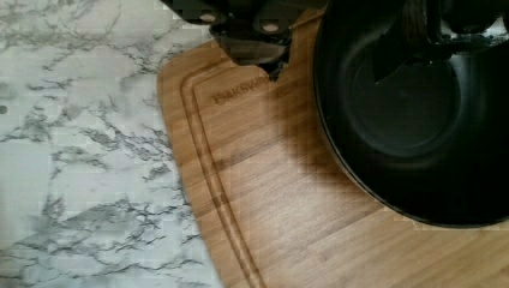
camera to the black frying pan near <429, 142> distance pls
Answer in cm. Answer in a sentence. Measured from the camera, the black frying pan near <429, 142> is 27.0 centimetres away.
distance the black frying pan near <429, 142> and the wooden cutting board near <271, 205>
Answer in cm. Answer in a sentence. The distance from the black frying pan near <429, 142> to the wooden cutting board near <271, 205> is 12.4 centimetres.
